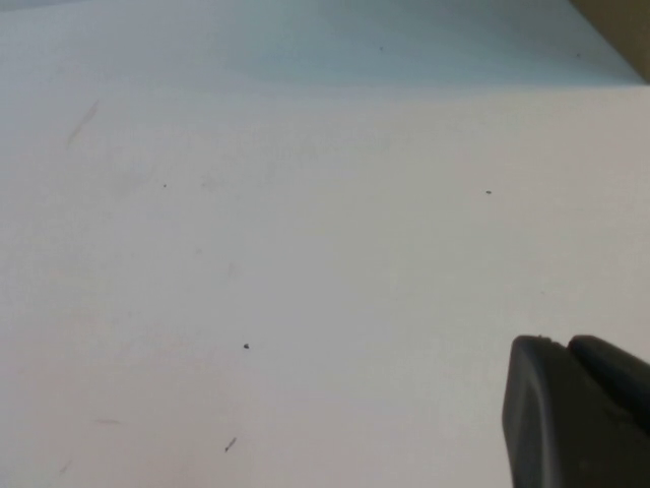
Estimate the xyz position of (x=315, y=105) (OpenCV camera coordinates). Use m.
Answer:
(-0.002, -0.088, 0.371)

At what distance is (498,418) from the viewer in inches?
9.65

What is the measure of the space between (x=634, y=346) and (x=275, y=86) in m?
0.246

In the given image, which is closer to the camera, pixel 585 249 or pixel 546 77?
pixel 585 249

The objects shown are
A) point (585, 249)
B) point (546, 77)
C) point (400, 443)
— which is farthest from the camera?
point (546, 77)

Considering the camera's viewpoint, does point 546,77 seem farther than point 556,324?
Yes

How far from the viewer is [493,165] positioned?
335 millimetres

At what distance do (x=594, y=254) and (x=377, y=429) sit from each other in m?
0.141

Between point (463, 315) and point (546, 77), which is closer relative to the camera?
point (463, 315)

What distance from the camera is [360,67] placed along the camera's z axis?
39.4cm

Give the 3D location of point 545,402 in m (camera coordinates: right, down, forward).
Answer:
(0.033, 0.022, 0.089)

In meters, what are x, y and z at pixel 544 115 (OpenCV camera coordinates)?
(0.131, -0.079, 0.360)

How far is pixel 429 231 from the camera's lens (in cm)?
30.9

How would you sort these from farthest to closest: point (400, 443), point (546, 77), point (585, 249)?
point (546, 77) > point (585, 249) > point (400, 443)

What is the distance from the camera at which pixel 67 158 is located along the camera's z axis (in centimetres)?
34.6

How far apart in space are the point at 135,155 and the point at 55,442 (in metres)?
0.165

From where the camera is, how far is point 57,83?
0.390 metres

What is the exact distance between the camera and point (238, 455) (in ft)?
0.782

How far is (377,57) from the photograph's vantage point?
1.311 ft

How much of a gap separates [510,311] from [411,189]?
0.087m

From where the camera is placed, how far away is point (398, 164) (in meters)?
0.337

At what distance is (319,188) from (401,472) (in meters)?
0.154

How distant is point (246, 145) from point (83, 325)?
134 mm
